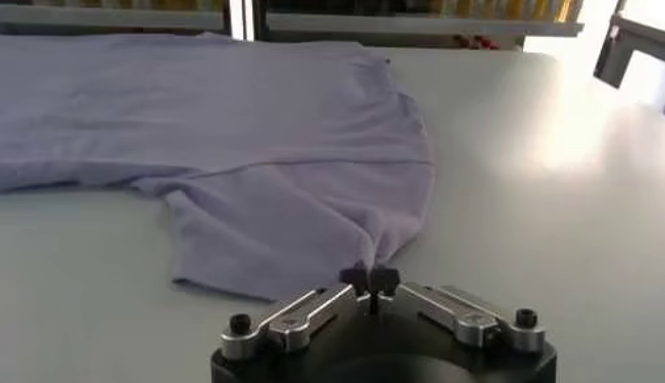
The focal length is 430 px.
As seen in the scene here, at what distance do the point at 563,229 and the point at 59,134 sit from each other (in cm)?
39.1

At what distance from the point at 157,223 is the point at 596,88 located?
536 millimetres

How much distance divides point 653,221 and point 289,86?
0.359 meters

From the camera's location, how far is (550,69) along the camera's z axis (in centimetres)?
58.9

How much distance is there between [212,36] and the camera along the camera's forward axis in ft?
1.985

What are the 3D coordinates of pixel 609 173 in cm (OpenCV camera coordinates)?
(23.7, -1.6, 35.2)

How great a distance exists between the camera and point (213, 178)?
12.43 inches

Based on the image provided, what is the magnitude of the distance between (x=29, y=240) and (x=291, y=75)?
1.055ft

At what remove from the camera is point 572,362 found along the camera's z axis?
0.200 meters

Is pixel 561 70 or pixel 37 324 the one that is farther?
pixel 561 70

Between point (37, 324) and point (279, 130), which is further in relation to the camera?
point (279, 130)

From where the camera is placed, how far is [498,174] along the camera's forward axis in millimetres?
342

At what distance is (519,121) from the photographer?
0.433m

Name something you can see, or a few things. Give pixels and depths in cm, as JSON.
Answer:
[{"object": "T-shirt", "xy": [197, 133], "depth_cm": 37.0}]

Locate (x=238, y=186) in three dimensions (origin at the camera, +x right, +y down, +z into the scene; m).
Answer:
(-0.065, -0.004, 0.306)

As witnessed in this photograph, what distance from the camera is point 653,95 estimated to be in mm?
2093

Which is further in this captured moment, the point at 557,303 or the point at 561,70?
the point at 561,70

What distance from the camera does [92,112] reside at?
0.395 m
